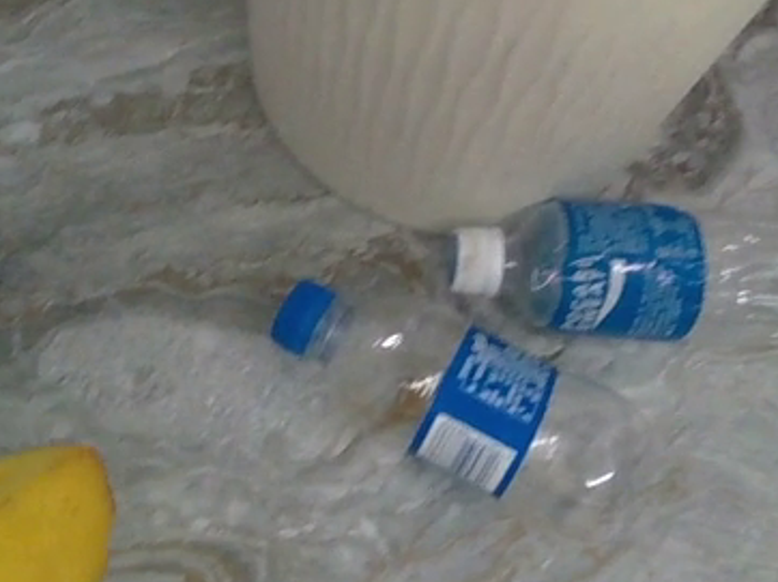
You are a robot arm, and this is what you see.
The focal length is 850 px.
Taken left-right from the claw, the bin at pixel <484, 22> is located 1.3 centimetres left.
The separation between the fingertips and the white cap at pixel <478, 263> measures 27.9 centimetres.
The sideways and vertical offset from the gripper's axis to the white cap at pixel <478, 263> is 2.0 centimetres left and 12.4 centimetres down.
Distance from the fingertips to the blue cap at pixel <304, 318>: 26.0 centimetres.
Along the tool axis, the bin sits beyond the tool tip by 19.8 centimetres.
